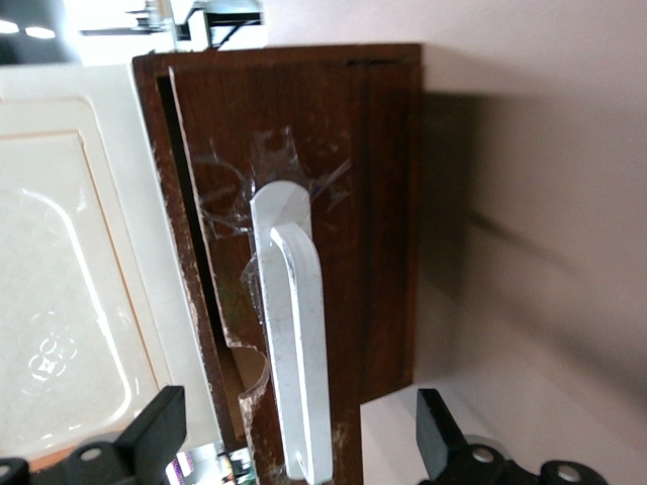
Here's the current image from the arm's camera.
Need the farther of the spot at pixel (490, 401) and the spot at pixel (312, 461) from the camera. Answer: spot at pixel (490, 401)
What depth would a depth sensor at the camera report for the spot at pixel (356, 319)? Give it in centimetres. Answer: 37.6
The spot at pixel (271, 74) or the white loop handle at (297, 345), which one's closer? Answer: white loop handle at (297, 345)
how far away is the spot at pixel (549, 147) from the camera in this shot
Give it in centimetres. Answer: 21.9
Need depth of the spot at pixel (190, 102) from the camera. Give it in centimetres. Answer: 25.6
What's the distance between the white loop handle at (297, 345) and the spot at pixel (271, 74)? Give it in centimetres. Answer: 18.3
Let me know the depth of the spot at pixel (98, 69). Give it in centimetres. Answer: 24.1
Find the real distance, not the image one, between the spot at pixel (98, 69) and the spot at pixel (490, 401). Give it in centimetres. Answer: 37.2
